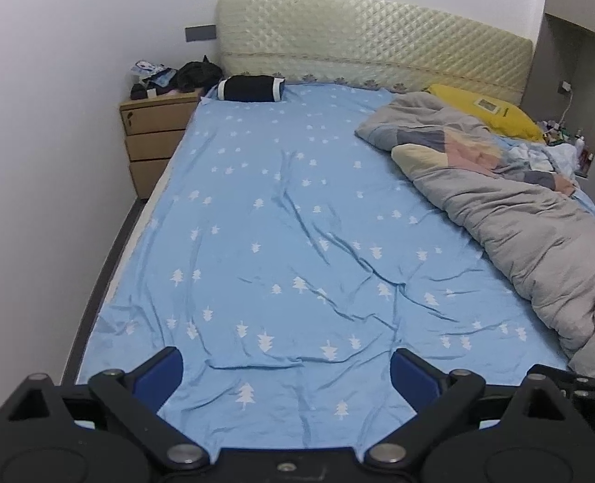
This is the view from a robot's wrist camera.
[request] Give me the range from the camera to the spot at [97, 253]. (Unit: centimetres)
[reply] 124.5 cm
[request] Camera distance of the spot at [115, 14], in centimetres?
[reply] 108.9 cm
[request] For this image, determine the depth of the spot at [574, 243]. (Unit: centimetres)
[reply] 59.8 cm
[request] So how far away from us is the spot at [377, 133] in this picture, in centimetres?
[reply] 106.9 cm
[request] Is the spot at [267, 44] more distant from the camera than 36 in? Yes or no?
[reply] yes
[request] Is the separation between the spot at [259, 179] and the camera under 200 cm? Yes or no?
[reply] yes
